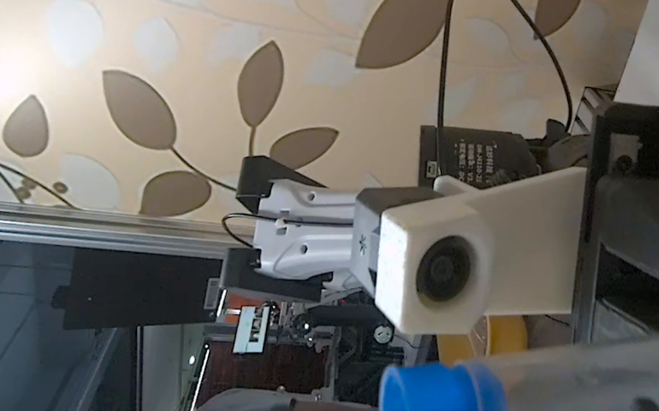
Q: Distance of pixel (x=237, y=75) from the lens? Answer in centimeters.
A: 76.9 centimeters
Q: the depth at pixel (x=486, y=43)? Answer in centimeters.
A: 71.7 centimeters
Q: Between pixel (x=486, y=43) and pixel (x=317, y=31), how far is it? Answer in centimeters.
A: 22.0 centimeters
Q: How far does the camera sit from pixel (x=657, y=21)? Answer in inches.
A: 22.0 inches
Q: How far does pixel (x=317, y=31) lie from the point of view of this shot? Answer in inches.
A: 28.5 inches
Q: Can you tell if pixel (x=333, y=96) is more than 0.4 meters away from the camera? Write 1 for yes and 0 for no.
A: 1
